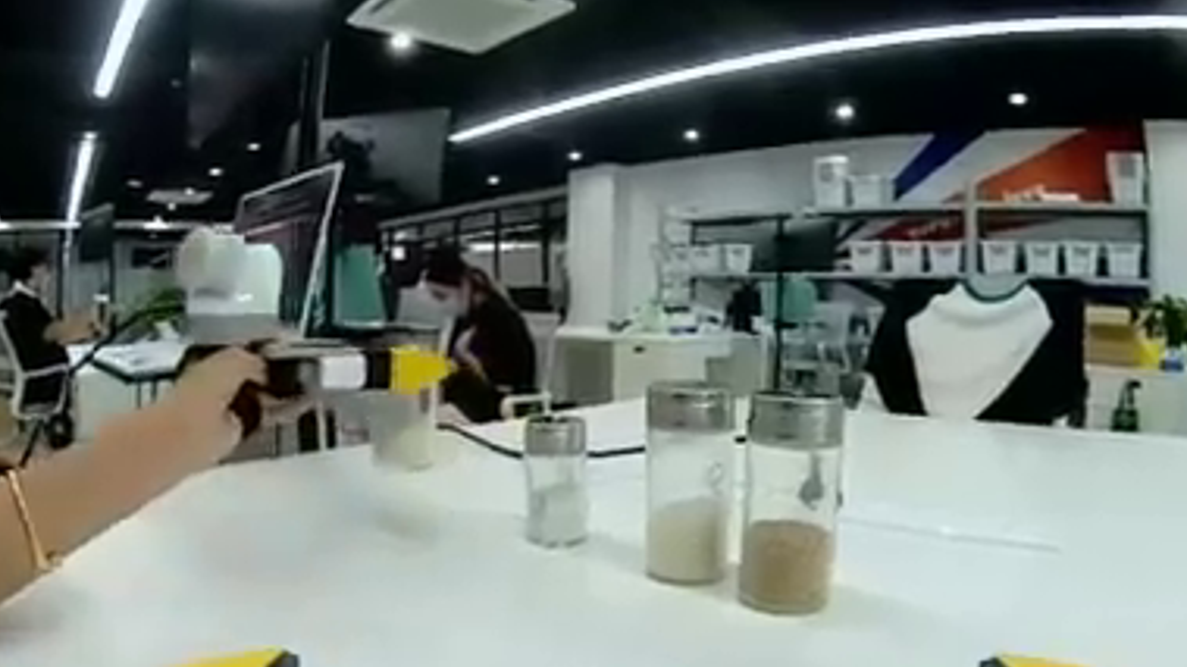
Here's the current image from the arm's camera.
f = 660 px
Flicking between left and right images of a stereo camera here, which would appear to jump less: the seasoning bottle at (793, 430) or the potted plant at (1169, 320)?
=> the potted plant
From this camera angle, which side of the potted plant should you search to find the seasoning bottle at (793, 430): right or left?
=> left
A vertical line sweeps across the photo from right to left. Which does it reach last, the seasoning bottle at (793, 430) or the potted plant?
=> the seasoning bottle
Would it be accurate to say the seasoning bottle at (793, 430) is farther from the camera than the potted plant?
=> no
